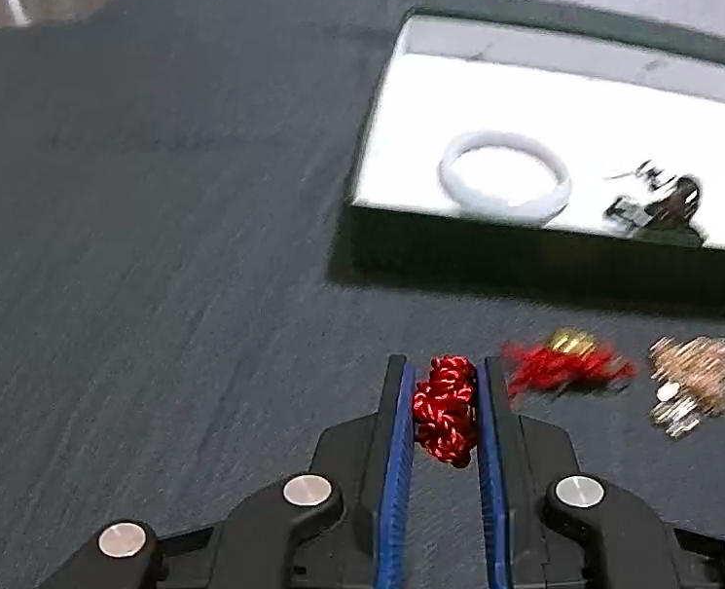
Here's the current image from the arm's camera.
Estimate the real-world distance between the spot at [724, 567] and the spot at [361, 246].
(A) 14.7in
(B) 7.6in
(B)
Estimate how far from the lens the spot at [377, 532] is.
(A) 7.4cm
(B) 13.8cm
(A)
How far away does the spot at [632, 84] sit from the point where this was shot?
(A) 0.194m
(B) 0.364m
(B)
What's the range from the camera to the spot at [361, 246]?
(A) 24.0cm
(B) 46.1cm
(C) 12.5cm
(A)
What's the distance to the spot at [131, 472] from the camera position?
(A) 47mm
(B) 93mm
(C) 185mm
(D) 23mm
(C)
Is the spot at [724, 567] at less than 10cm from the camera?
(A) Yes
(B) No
(A)
